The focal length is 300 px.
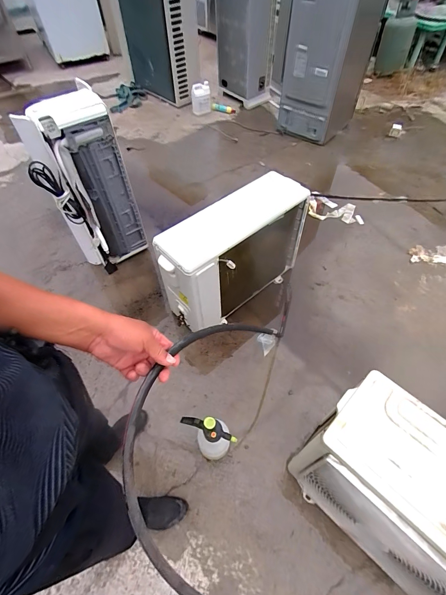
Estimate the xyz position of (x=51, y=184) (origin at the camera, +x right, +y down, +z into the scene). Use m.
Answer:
(-0.848, -0.561, 1.506)

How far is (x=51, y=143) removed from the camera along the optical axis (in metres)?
1.386

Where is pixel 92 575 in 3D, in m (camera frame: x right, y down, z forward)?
(-0.471, 1.006, 1.088)

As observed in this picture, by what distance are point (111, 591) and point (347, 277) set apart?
1.827 m

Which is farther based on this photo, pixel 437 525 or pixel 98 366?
pixel 98 366

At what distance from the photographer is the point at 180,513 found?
115.2 centimetres

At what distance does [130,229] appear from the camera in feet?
6.263

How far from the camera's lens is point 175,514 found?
1.147 metres

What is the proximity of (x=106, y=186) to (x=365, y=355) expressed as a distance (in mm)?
1635

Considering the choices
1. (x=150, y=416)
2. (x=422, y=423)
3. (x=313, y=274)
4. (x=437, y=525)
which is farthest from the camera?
(x=313, y=274)

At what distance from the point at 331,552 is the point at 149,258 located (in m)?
1.778

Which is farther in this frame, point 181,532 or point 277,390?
point 277,390

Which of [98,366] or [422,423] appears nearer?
[422,423]

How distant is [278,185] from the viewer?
1500mm

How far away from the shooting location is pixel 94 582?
107.7cm

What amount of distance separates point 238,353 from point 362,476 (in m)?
0.869

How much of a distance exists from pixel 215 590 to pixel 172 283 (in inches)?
45.46

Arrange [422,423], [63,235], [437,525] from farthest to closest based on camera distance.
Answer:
[63,235] → [422,423] → [437,525]

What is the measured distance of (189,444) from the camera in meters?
1.330

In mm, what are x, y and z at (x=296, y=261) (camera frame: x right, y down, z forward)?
(471, -230, 1949)

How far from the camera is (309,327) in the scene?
66.81 inches

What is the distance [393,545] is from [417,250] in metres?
1.745

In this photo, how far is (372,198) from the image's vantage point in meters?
2.389
